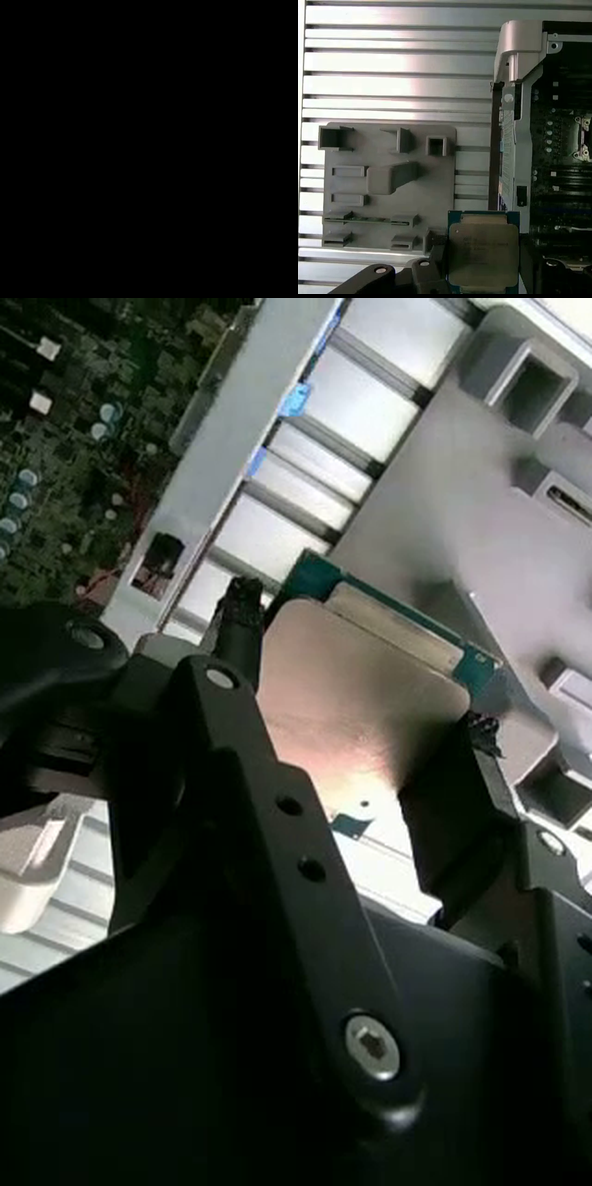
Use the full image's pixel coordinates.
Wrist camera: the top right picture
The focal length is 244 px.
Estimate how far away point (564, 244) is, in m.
0.375
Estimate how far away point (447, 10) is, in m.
0.405
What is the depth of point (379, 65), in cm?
40.8
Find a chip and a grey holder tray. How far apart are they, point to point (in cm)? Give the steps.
Chip: at (482, 251), depth ≈ 14.7 cm
Grey holder tray: at (390, 183), depth ≈ 26.2 cm
Offset in the image plane ≈ 9.5 cm
Depth offset = 26.2 − 14.7 = 11.5 cm
Total distance = √(offset in the image plane² + depth offset²) = √(9.5² + 11.5²) = 14.9 cm
